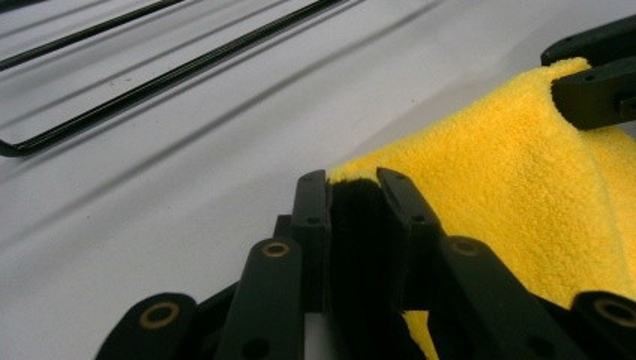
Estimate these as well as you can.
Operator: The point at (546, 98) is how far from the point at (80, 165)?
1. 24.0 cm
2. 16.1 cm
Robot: 2
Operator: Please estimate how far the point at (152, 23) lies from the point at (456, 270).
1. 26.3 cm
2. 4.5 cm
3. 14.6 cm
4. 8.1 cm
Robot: 3
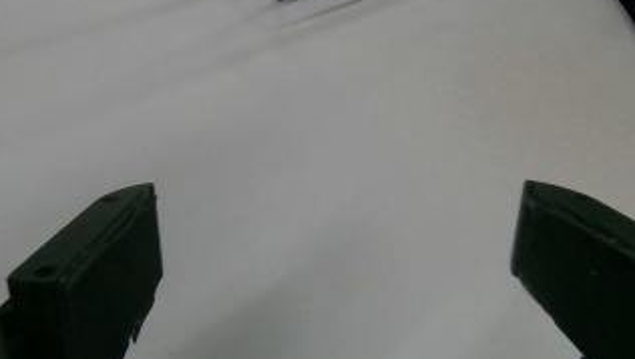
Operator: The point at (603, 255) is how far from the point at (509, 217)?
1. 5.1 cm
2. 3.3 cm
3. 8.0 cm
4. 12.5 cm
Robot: 4
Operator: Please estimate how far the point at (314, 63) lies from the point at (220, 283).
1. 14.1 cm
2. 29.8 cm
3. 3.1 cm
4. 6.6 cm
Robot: 1
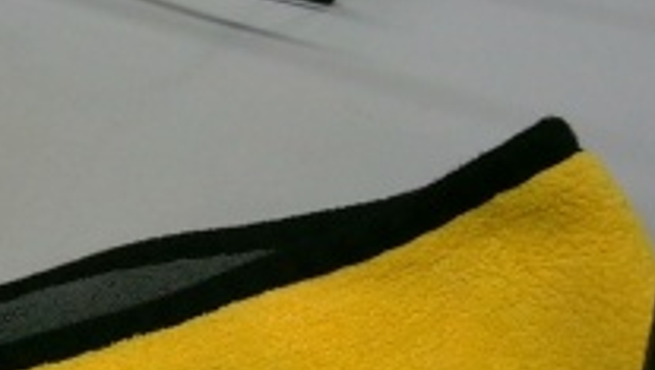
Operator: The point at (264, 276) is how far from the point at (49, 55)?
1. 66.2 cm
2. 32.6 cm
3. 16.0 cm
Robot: 3
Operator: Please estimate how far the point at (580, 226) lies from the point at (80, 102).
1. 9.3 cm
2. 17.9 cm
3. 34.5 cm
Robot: 2
